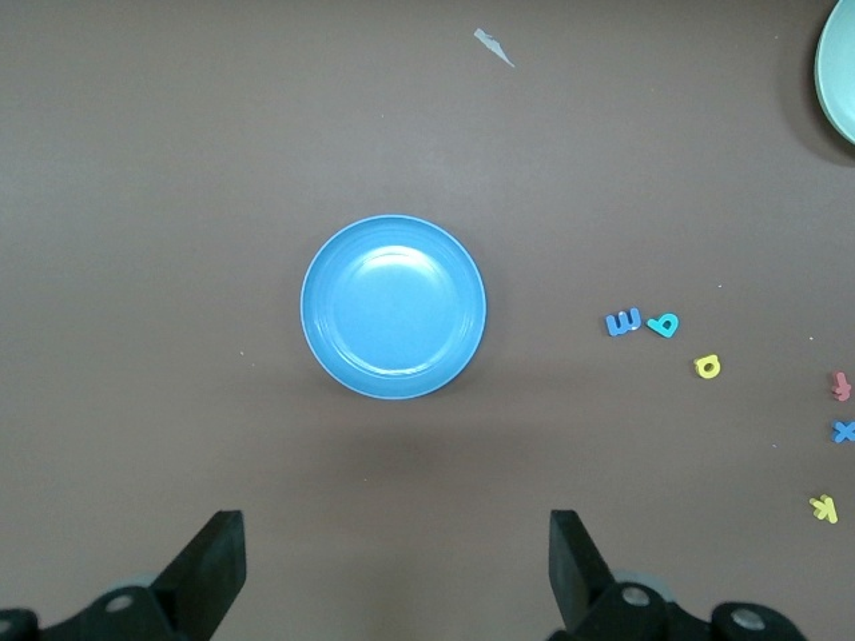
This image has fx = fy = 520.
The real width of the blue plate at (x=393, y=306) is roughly 19.7 centimeters.
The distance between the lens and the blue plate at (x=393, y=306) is 56.6 centimeters.
